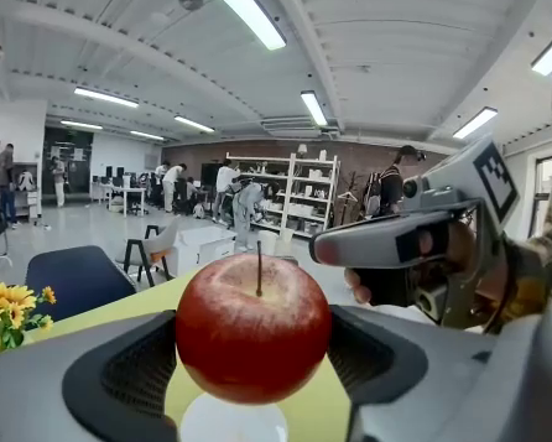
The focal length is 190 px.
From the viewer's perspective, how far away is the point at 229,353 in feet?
0.182

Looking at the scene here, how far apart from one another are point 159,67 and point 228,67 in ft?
3.441

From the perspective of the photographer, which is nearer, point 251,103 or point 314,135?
point 251,103

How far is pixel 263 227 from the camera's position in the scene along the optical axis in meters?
4.824

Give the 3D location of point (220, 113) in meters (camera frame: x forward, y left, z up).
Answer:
(4.120, 1.305, 2.695)

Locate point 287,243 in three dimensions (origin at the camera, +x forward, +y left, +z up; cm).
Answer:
(413.8, -26.4, -49.2)

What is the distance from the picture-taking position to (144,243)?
1.170 m

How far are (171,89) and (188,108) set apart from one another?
3.155 ft

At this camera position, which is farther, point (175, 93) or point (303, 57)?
point (175, 93)

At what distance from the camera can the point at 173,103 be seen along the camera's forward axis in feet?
11.527

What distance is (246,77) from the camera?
2.606m

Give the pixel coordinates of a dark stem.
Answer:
[259,277]

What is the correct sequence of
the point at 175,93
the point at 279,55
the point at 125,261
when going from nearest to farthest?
the point at 125,261
the point at 279,55
the point at 175,93

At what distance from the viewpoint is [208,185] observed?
17.163 ft

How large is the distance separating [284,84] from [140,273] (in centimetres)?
348.9

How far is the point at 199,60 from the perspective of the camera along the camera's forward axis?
2089 mm

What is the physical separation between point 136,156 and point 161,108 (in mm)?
2662

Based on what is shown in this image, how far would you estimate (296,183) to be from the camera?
4.520 m
